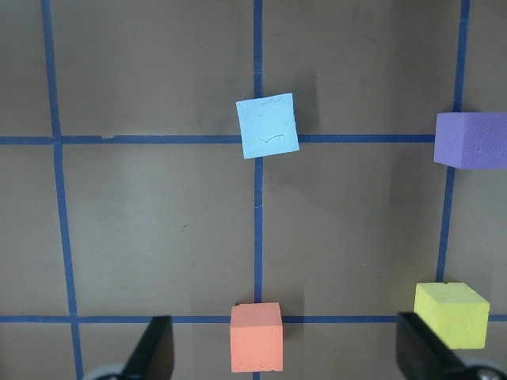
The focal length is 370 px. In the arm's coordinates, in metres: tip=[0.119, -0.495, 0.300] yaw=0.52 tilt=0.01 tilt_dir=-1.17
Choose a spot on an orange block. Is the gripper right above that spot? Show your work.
Orange block: pixel (257, 336)
Spot straight below the gripper: (265, 207)
Gap right in the image ≈ -0.014 m
Gap up in the image ≈ -0.142 m
Image right, in the arm's axes = (cos(yaw), sin(yaw)) = (cos(0.52), sin(0.52)) = (0.868, 0.497)
Image up, in the arm's axes = (-sin(yaw), cos(yaw)) = (-0.497, 0.868)
Move = gap right * image right + gap up * image up = -0.014 * (0.868, 0.497) + (-0.142) * (-0.497, 0.868) = (0.058, -0.130) m
Target = tip + move = (0.119, -0.495) + (0.058, -0.130) = (0.177, -0.625) m
Length of the move = sqrt(0.058^2 + (-0.130)^2) = 0.142 m
Lined up (within 0.02 m)? 0.142 >= 0.02, so no
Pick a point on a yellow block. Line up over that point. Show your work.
Yellow block: pixel (450, 315)
Spot straight below the gripper: (265, 207)
Gap right in the image ≈ 0.207 m
Gap up in the image ≈ -0.121 m
Image right, in the arm's axes = (cos(yaw), sin(yaw)) = (cos(0.52), sin(0.52)) = (0.868, 0.497)
Image up, in the arm's axes = (-sin(yaw), cos(yaw)) = (-0.497, 0.868)
Move = gap right * image right + gap up * image up = 0.207 * (0.868, 0.497) + (-0.121) * (-0.497, 0.868) = (0.240, -0.002) m
Target = tip + move = (0.119, -0.495) + (0.240, -0.002) = (0.359, -0.497) m
Length of the move = sqrt(0.240^2 + (-0.002)^2) = 0.240 m
Lined up already (within 0.02 m)? 0.240 >= 0.02, so no
